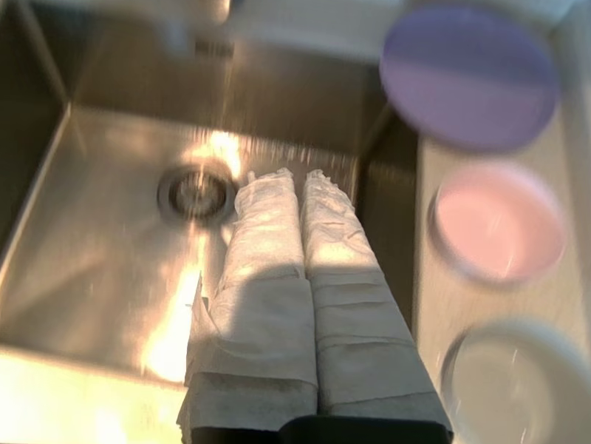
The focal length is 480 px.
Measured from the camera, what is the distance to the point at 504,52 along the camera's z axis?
0.577 metres

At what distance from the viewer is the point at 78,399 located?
37.2 cm

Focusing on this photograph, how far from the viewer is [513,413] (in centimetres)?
42.9

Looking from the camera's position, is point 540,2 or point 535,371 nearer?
point 535,371

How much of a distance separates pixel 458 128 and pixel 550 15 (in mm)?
223

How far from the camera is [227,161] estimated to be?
0.736 metres

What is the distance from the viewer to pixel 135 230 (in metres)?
0.669

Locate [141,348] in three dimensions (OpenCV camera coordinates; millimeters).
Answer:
(-203, 166, 607)

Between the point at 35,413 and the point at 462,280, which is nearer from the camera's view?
the point at 35,413

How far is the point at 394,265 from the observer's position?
543 millimetres

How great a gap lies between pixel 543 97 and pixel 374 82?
0.620ft

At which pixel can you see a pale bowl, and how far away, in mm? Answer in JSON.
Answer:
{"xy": [524, 391], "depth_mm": 439}

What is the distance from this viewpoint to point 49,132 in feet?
2.221

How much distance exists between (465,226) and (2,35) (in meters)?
0.563

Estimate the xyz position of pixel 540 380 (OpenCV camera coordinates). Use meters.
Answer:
(0.214, 0.140, 0.440)

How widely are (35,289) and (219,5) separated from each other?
440 millimetres

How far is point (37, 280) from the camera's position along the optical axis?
24.34 inches

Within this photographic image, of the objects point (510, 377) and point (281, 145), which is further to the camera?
point (281, 145)
